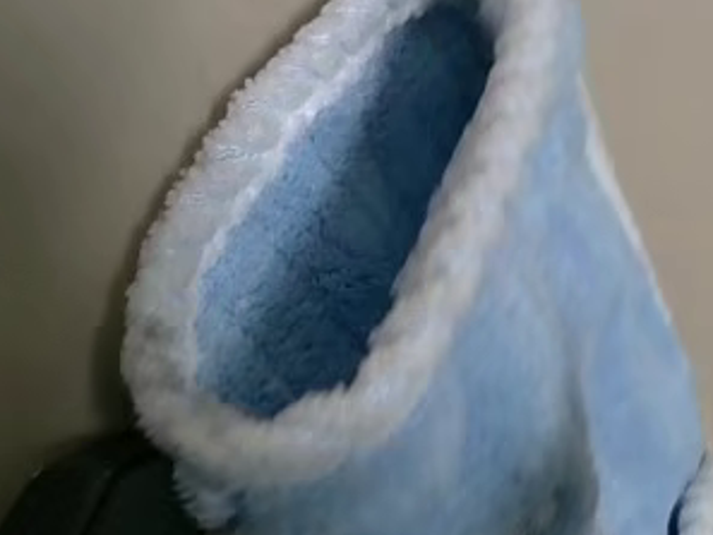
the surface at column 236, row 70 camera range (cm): 9.3
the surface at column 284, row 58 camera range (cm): 9.4
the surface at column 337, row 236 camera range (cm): 9.5
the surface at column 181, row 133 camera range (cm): 8.8
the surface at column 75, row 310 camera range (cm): 7.9
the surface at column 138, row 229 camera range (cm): 8.4
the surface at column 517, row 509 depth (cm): 10.1
